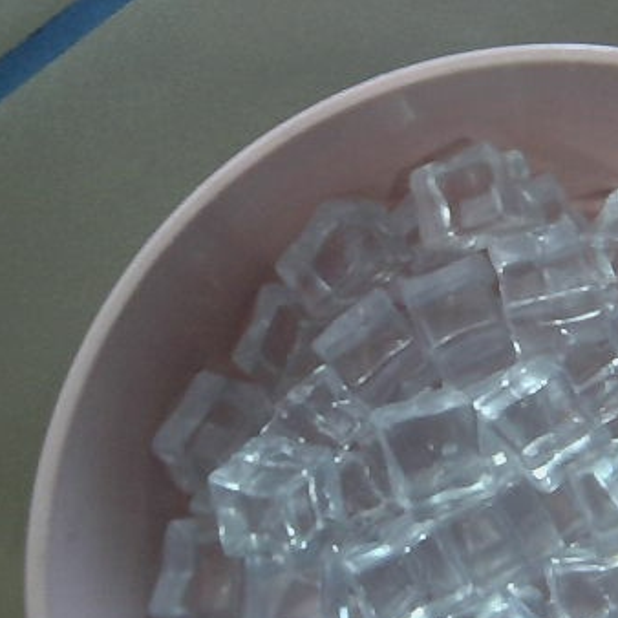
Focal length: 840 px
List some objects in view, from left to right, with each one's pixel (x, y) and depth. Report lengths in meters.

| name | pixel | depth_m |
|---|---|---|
| clear plastic ice cube | [214, 415] | 0.210 |
| clear plastic ice cube | [273, 498] | 0.197 |
| clear plastic ice cube | [273, 350] | 0.213 |
| clear plastic ice cube | [348, 249] | 0.208 |
| clear plastic ice cube | [372, 346] | 0.207 |
| clear plastic ice cube | [430, 439] | 0.202 |
| clear plastic ice cube | [456, 311] | 0.205 |
| clear plastic ice cube | [474, 194] | 0.204 |

